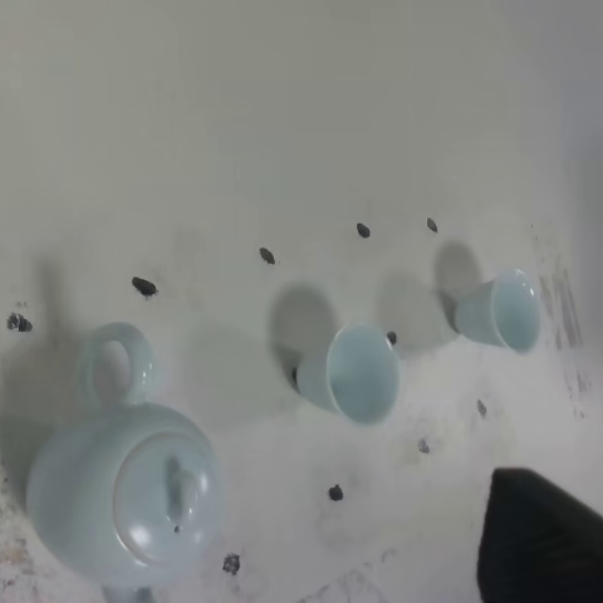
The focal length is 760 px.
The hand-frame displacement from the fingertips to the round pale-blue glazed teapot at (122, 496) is 0.04 meters to the left, 0.11 meters down and 0.14 meters forward.
